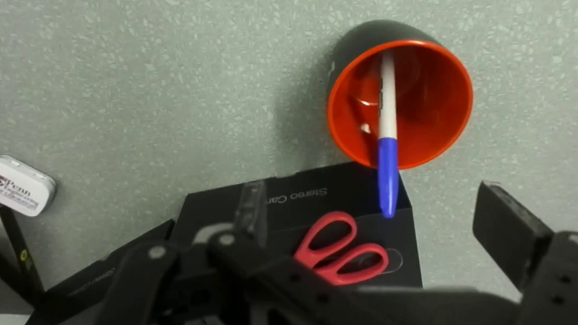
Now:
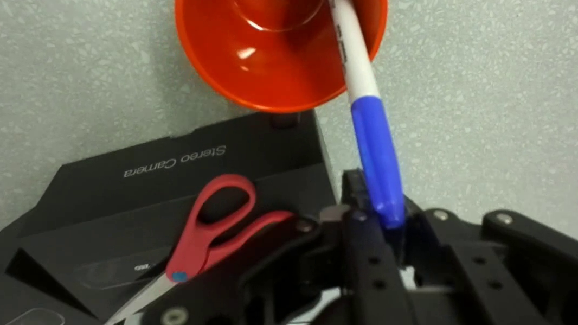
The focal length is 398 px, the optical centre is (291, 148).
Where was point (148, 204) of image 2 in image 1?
[270, 228]
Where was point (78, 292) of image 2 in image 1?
hidden
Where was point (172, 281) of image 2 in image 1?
hidden
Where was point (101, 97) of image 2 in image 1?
[230, 144]
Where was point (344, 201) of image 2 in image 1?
on the gripper
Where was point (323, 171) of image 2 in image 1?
[409, 212]
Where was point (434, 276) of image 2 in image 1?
on the gripper
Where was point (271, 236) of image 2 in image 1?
on the gripper
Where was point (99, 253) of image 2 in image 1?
hidden
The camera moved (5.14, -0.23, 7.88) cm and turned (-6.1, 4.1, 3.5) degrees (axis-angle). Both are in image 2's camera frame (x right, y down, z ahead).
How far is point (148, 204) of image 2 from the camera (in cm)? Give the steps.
In image 1: (270, 228)
Lens distortion: small
Without the rotation = (270, 228) rotated by (6.1, -4.1, -3.5) degrees = (245, 187)
Disparity in x = 245 − 148 = 97 px
Pixels from centre = 245 − 291 = -46 px
Depth = (focal length × move right − pixels from centre × move ahead) ÷ disparity = (398 × 5.14 − (-46) × 7.88) ÷ 97 = (2045.72 − (-362.48)) ÷ 97 = 2408.2 ÷ 97 = 24.8 cm
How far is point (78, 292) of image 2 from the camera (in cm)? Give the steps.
In image 1: hidden, so can't triangulate
Depth by eye ≈ 28.9 cm
